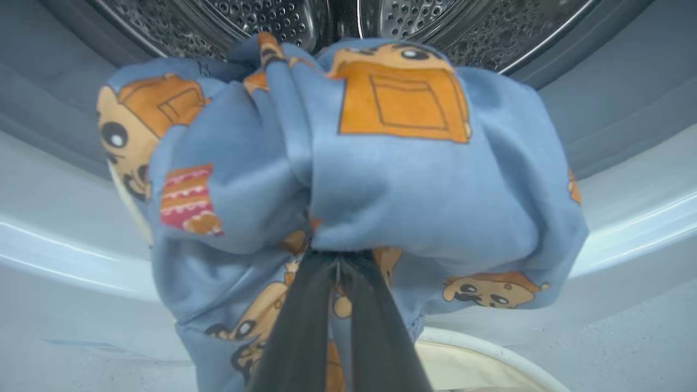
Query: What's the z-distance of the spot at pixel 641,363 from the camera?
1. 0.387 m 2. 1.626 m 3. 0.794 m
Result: 1. 0.387 m
